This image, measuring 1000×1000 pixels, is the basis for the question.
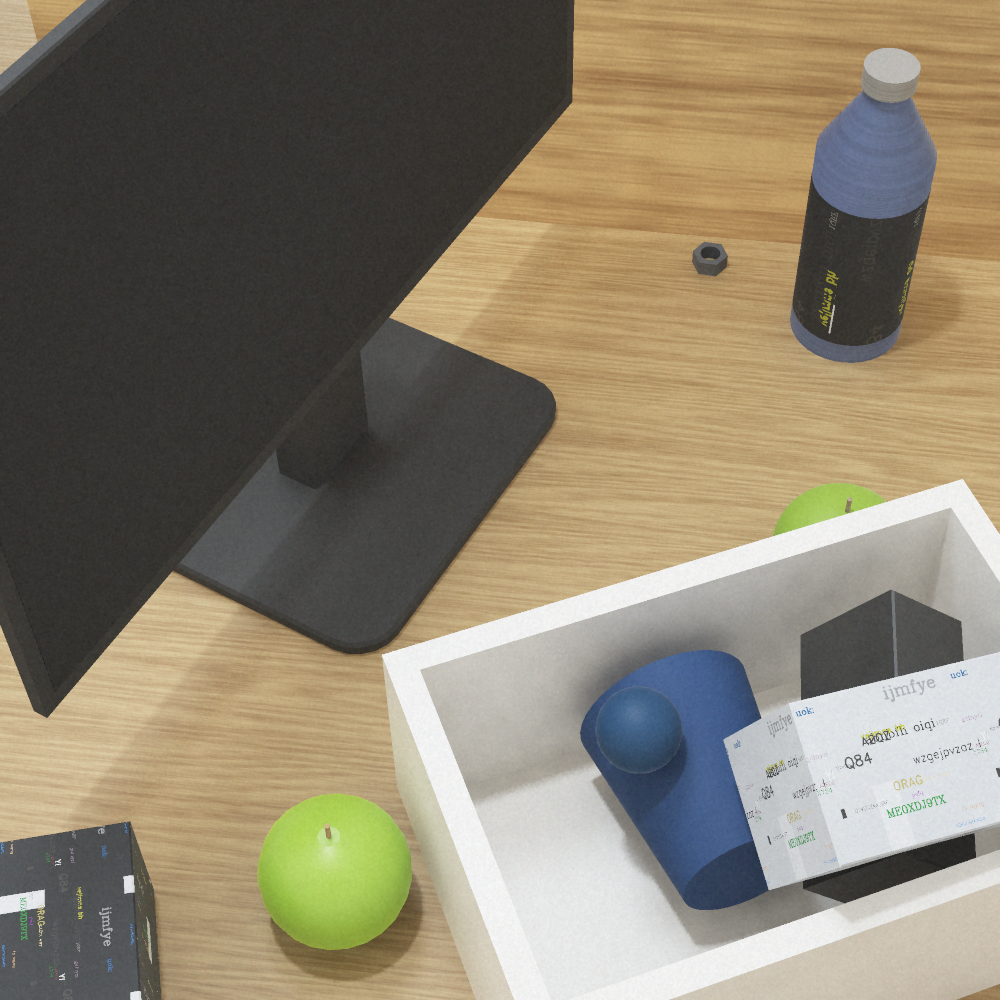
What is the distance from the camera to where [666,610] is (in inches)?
35.14

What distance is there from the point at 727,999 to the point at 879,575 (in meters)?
0.251

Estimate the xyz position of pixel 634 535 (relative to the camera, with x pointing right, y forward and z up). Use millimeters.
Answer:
(76, 1055, -20)

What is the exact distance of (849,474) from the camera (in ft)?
3.545

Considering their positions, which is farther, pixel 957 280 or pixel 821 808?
pixel 957 280

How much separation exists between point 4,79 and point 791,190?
73.5cm

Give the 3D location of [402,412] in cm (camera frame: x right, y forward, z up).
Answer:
(-5.7, 110.2, 5.2)

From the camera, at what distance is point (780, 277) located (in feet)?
3.876

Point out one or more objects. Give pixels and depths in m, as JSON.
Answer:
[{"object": "nut", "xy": [712, 253], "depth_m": 1.190}, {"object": "bottle", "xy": [864, 216], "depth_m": 1.043}]

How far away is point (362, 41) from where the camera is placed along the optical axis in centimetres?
88.9

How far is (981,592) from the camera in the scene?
0.906 m

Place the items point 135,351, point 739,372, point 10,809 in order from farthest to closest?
point 739,372
point 10,809
point 135,351

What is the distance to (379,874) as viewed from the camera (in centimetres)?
86.3

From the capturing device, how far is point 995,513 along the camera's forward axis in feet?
3.481

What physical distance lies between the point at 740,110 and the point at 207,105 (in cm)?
55.0

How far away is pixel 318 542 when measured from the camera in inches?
41.06

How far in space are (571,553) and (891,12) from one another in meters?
0.416

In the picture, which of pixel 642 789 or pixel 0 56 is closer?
pixel 642 789
